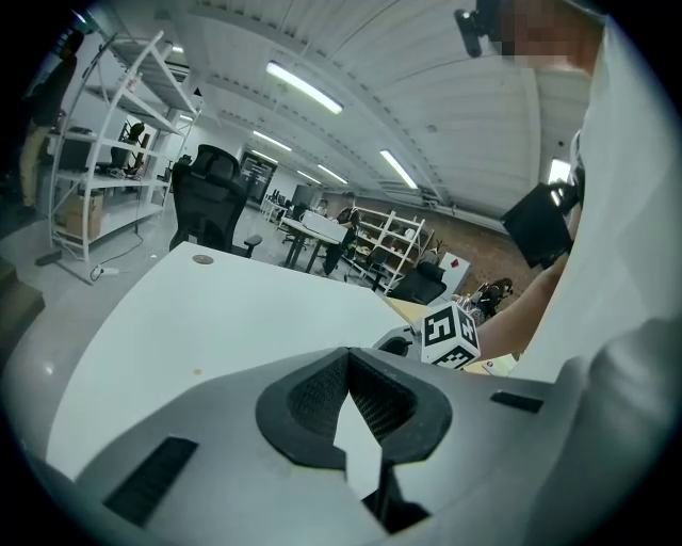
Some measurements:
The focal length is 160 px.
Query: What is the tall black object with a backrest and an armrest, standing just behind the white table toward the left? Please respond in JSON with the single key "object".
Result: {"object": "office chair"}
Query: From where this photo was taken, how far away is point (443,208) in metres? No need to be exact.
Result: 3.5m
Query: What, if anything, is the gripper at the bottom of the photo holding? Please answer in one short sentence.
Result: The gripper is not holding anything.
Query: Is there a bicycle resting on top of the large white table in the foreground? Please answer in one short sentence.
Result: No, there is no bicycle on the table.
